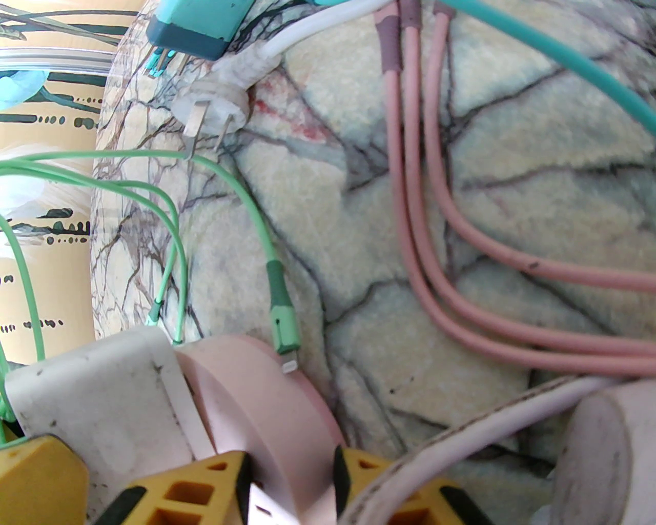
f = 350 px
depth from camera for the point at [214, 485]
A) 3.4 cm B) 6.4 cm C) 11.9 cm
B) 6.4 cm
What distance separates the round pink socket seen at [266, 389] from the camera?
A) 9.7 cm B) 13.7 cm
A) 9.7 cm
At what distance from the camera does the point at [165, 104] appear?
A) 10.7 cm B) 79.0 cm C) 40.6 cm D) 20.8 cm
D) 20.8 cm
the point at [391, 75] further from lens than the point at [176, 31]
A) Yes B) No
B) No
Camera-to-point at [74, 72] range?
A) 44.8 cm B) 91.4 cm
A) 44.8 cm
